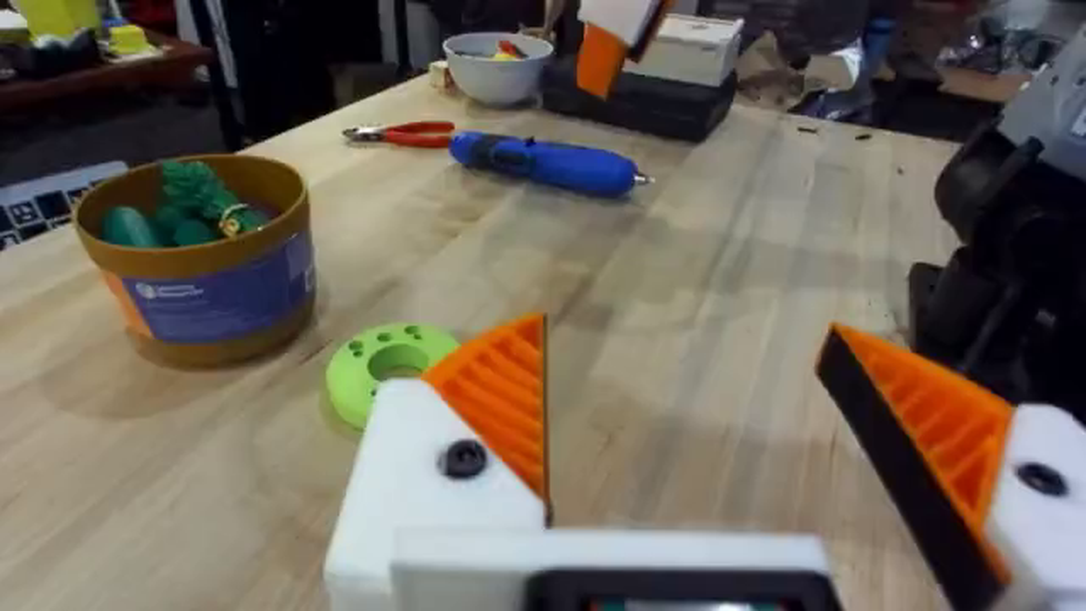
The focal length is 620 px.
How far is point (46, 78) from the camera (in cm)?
122.0
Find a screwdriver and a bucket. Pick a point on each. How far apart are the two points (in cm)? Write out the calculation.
Screwdriver: pixel (543, 163), depth ≈ 64.2 cm
Bucket: pixel (206, 255), depth ≈ 35.6 cm
Difference across the image ≈ 23.1 cm
Depth difference = 64.2 - 35.6 = 28.6 cm
Distance = √(difference across the image² + depth difference²) = √(23.1² + 28.6²) = 36.8 cm
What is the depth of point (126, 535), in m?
0.31
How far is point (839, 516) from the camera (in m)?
0.34
